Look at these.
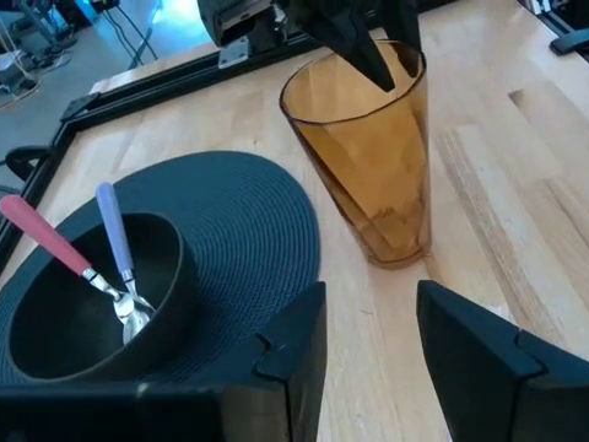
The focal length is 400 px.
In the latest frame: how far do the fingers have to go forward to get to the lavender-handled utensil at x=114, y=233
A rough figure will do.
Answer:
~213 mm
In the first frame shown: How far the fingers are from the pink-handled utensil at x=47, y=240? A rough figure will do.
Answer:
~330 mm
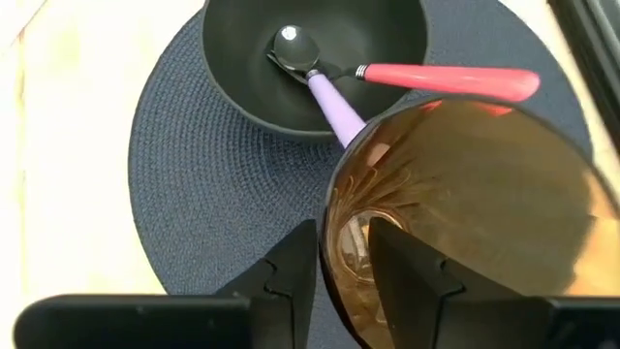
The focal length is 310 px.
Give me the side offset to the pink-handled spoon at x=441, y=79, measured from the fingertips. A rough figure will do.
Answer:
right: 56 mm
